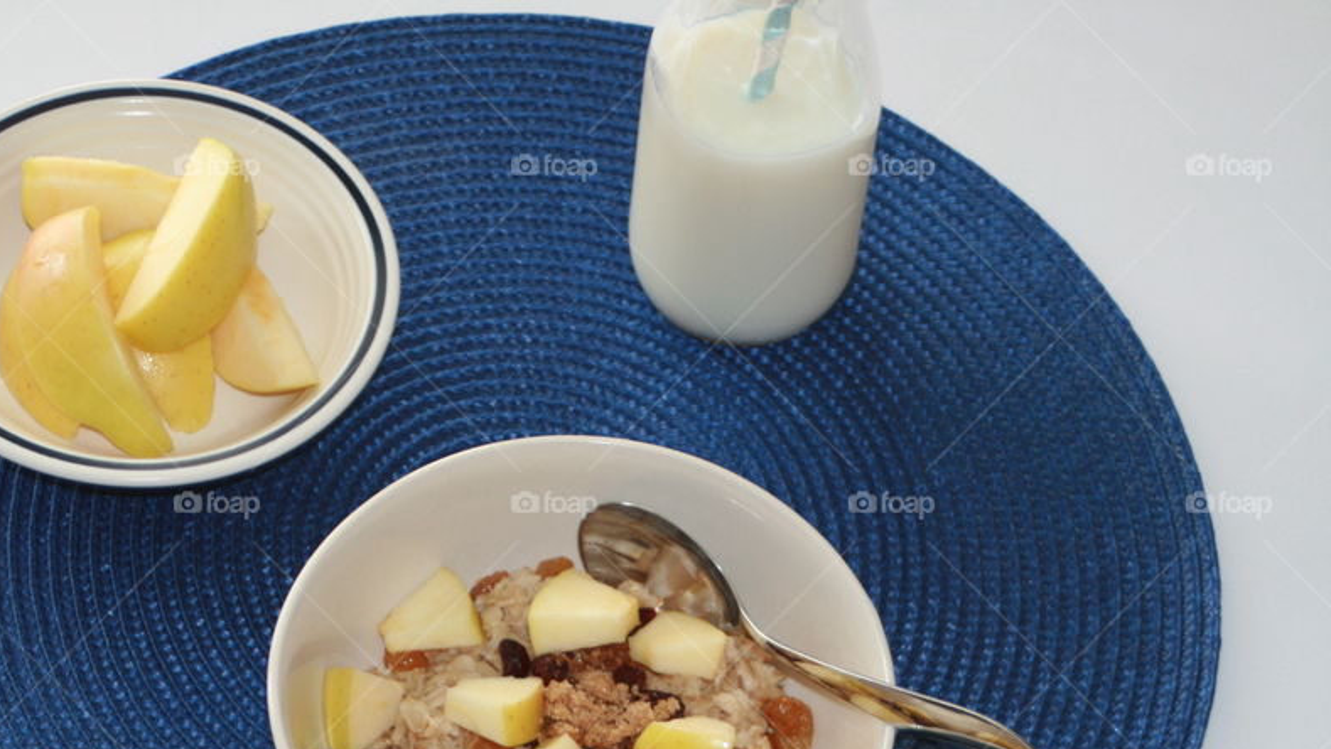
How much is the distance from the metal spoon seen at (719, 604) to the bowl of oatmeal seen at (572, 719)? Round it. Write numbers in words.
five centimetres

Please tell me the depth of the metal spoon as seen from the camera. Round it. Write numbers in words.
seventy-two centimetres

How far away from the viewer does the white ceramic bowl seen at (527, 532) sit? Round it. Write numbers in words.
seventy-three centimetres

